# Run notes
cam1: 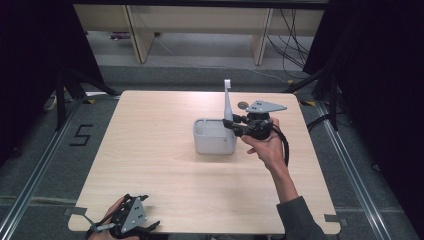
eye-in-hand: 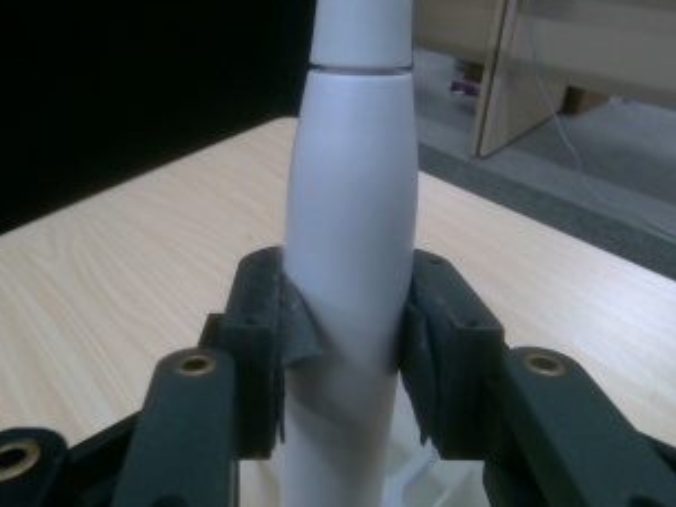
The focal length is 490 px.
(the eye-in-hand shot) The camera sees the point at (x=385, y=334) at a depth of 9.2 cm.
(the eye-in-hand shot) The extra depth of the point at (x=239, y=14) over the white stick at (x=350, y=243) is 62.5 cm.
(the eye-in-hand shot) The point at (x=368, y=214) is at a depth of 8.3 cm.
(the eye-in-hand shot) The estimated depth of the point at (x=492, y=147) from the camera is 175.0 cm.
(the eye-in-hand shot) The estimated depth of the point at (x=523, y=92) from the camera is 170.8 cm.
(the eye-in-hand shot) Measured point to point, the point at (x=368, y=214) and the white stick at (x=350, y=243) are 0.6 cm apart.
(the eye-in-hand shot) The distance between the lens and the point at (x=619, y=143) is 179.9 cm.
